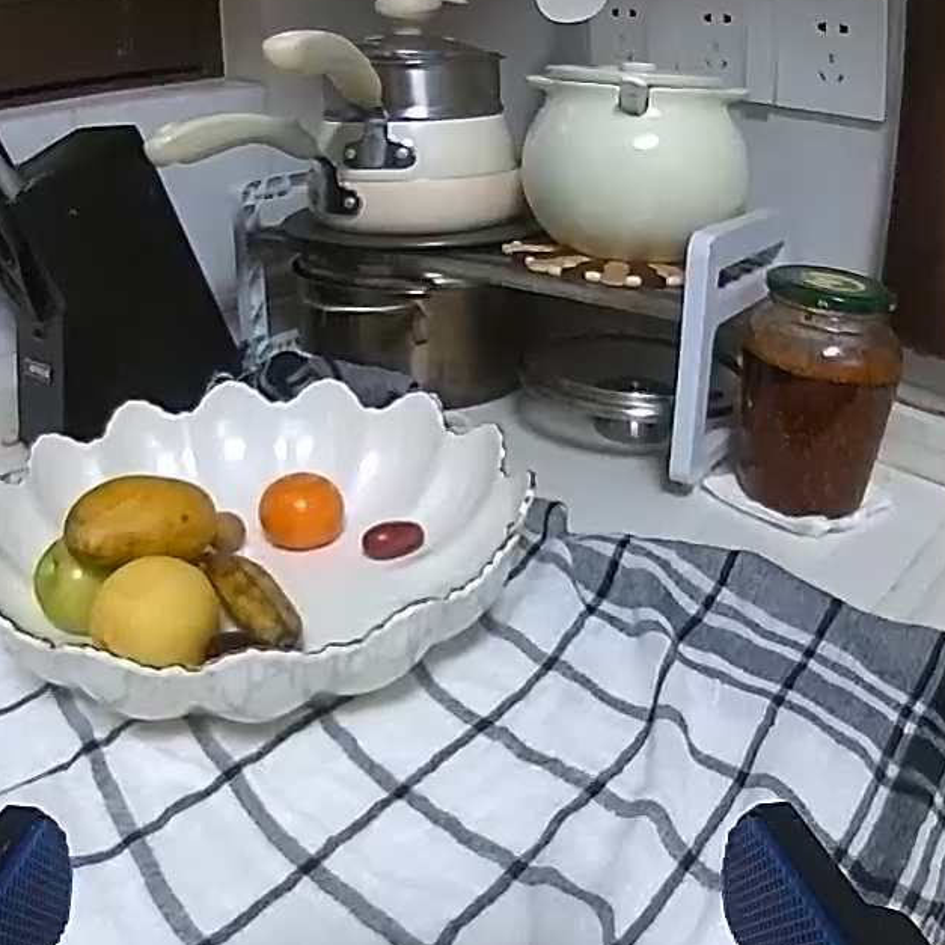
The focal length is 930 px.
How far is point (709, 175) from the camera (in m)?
0.54
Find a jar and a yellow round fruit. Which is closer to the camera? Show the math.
Jar: at (820, 351), depth ≈ 49.3 cm
Yellow round fruit: at (159, 611), depth ≈ 38.5 cm
Compare the depths: 38.5 < 49.3
Closer: yellow round fruit
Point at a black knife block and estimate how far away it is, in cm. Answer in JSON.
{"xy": [118, 311], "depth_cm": 60.7}
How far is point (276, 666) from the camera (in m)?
0.33
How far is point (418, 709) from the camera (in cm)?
40.8
